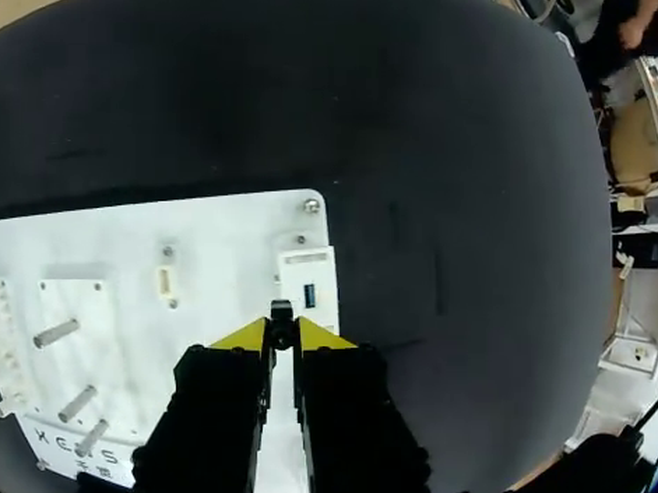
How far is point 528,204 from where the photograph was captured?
227 mm

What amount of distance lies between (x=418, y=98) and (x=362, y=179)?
0.082m

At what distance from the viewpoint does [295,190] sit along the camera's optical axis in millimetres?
168

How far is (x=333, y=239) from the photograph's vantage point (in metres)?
0.184

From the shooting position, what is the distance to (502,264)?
21.9 cm

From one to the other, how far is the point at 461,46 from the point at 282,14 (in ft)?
0.538

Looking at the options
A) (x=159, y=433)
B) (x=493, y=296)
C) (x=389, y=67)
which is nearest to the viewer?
(x=159, y=433)

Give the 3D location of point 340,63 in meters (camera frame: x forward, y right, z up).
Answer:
(0.181, 0.011, 0.128)

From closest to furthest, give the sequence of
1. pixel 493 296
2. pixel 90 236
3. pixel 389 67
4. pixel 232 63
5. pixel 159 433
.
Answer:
pixel 159 433
pixel 90 236
pixel 232 63
pixel 389 67
pixel 493 296

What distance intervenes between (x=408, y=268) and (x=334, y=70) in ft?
0.481

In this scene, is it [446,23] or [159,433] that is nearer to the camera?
[159,433]

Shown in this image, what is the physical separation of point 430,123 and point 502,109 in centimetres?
9.3

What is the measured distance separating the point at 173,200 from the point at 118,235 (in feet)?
0.139

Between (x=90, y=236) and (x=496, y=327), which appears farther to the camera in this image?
(x=496, y=327)

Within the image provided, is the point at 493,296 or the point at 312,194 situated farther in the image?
the point at 493,296

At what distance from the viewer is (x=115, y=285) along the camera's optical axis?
5.74 inches

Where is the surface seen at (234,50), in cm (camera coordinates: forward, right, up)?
(16.3, -6.3, 13.4)

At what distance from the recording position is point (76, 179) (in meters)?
0.141

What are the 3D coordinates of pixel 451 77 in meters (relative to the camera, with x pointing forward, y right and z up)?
(0.203, 0.108, 0.137)

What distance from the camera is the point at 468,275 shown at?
21.1 cm

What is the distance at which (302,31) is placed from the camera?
0.569 feet

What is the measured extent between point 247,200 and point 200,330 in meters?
0.083

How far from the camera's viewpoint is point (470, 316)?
21.3cm
